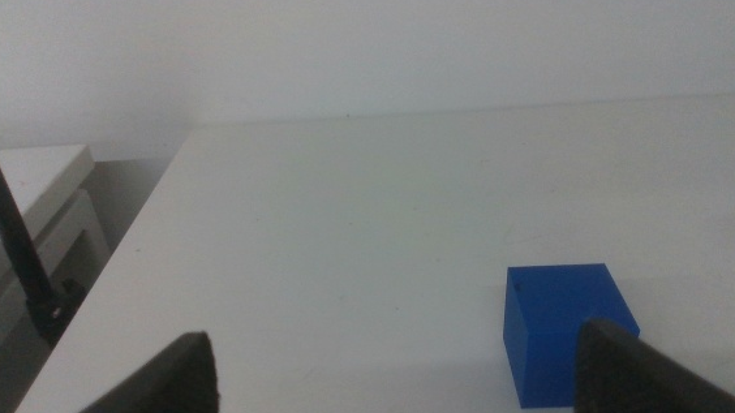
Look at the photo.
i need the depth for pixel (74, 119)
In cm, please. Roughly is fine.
around 65 cm
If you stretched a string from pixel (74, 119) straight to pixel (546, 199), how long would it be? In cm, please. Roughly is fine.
around 50 cm
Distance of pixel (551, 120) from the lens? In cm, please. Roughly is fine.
around 60 cm
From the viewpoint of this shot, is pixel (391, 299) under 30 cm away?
no
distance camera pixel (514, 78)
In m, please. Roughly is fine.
around 0.62 m
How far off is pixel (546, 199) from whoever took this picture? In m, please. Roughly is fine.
around 0.47 m
